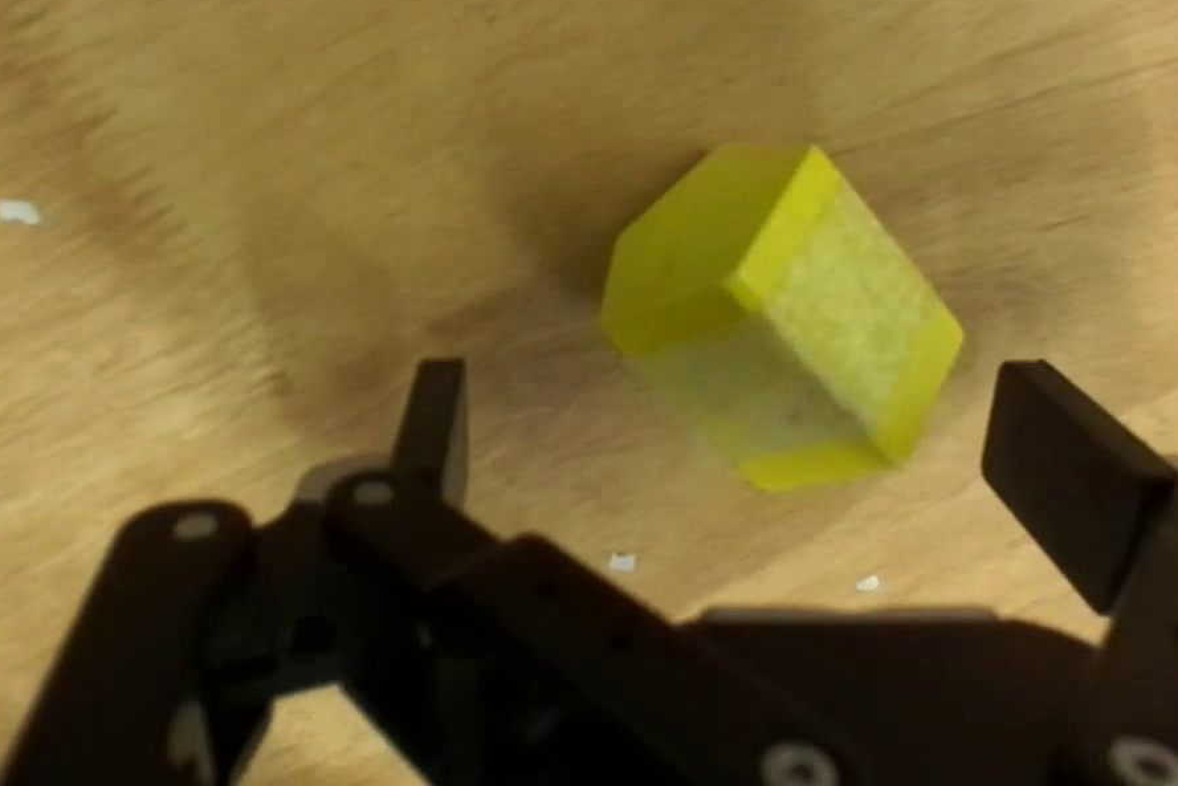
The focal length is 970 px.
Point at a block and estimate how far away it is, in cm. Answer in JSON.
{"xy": [774, 313], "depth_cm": 12.9}
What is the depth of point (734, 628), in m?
0.09
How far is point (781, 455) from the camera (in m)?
0.15
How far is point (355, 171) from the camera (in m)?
0.16
